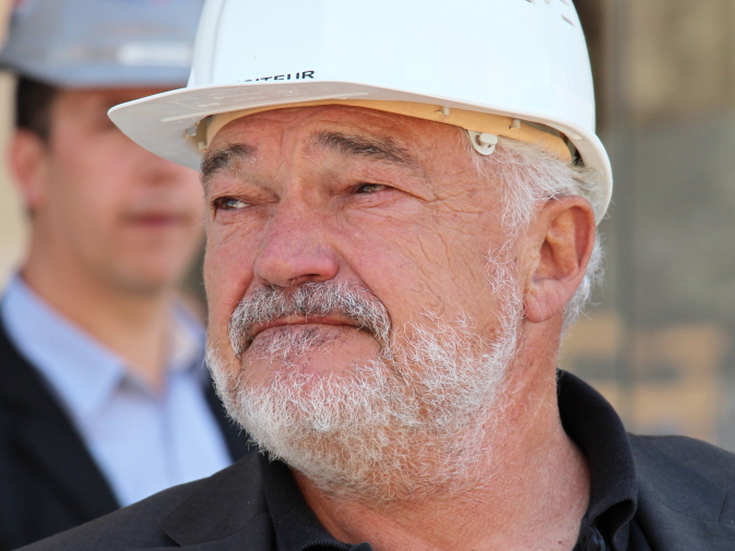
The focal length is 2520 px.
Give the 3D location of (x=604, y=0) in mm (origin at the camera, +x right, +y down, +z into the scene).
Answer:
(1009, -1171, 10745)

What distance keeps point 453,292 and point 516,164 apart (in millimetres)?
339

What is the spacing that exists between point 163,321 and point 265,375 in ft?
13.4

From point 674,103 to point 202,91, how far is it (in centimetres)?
657

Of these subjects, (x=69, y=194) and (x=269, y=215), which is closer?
(x=269, y=215)

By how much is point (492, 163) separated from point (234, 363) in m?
0.59

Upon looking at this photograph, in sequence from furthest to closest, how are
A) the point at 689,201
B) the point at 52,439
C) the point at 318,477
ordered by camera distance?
the point at 689,201
the point at 52,439
the point at 318,477

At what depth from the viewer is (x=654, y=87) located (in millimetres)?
10777

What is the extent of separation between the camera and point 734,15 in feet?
35.2

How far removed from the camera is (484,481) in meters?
4.54

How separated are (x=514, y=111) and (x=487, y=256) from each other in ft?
0.90

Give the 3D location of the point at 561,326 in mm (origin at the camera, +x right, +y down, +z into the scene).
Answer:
(384, 101, 4977)

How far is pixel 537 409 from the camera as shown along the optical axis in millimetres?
4765

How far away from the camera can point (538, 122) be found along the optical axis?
4.65 meters

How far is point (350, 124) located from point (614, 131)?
6.60 meters

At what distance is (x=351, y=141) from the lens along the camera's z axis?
14.2 ft

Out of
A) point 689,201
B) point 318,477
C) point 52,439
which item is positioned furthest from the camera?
point 689,201

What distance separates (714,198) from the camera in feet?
35.1

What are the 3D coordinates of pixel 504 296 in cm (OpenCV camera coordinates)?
(25, 4, 454)

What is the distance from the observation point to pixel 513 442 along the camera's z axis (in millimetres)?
4662

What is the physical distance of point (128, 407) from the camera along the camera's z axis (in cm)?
775

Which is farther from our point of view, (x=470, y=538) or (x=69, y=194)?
(x=69, y=194)

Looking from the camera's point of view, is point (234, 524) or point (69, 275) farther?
point (69, 275)
